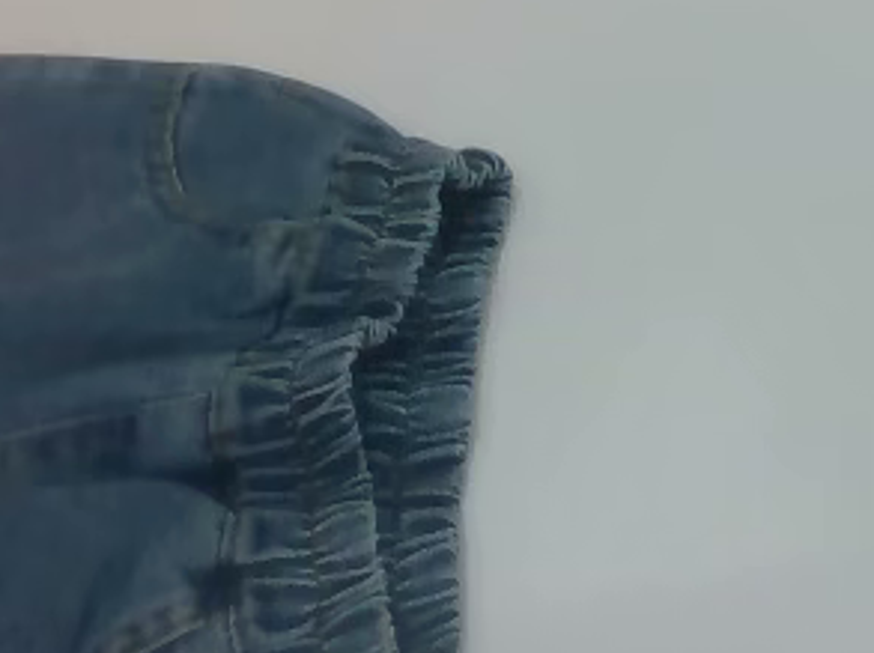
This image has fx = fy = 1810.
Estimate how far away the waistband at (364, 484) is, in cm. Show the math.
Actual size ≈ 7.1 cm
Edges: (225, 471), (457, 493)
Apparent size = √((457 − 225)² + (493 − 471)²) = 233 px
Depth = focal length × actual size ÷ apparent size = 1810 × 7.1 ÷ 233 = 55.2 cm
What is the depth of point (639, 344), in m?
0.54
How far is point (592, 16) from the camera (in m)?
0.62
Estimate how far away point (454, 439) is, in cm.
53.1
